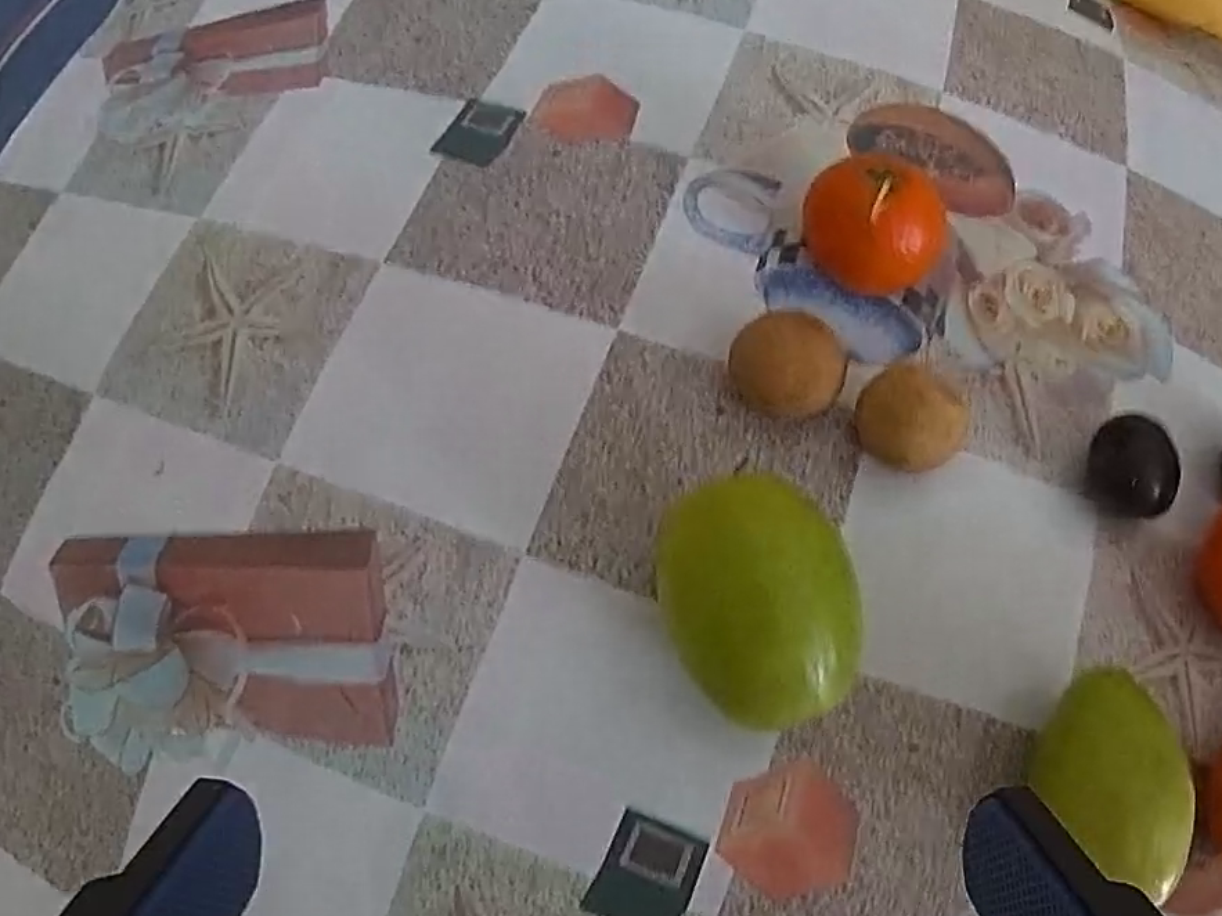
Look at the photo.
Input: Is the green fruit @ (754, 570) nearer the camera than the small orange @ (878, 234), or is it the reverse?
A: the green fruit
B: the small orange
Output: A: the green fruit
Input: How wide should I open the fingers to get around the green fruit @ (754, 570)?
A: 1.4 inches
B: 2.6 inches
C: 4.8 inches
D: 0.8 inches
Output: A: 1.4 inches
